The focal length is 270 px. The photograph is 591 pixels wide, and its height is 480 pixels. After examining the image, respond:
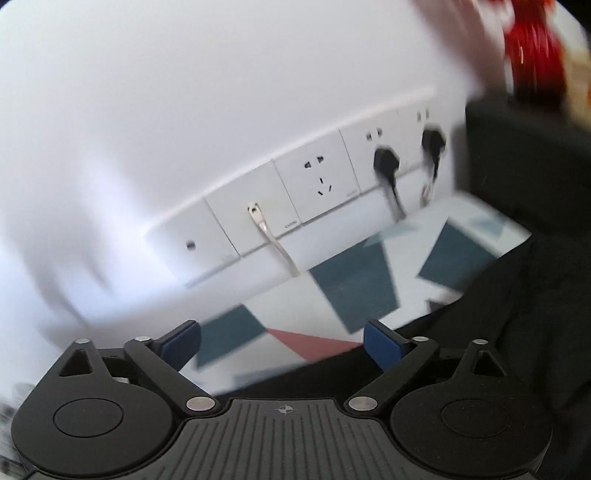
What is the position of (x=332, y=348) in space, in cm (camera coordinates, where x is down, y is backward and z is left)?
(10.1, -26.6, -5.0)

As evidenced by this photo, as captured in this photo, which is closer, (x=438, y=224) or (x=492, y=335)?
(x=492, y=335)

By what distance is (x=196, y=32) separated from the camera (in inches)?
7.90

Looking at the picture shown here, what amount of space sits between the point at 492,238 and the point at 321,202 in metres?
0.233

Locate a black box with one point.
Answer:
[525,155]

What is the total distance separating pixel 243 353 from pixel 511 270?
30.5 centimetres

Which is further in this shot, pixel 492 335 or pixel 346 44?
pixel 346 44

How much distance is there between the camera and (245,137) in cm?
28.1

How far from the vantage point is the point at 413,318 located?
255 mm

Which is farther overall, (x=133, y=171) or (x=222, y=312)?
(x=222, y=312)

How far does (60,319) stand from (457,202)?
0.656 metres

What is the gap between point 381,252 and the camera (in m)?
0.333

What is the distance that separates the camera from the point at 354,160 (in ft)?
1.055

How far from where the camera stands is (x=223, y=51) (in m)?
0.221

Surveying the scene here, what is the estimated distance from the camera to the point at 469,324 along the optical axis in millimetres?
192

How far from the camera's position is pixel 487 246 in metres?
0.270

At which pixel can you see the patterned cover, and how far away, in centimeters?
(351, 288), 30.9 centimeters

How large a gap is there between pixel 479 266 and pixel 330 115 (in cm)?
24.8

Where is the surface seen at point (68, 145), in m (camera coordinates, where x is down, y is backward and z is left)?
(-0.118, -0.220, 0.243)
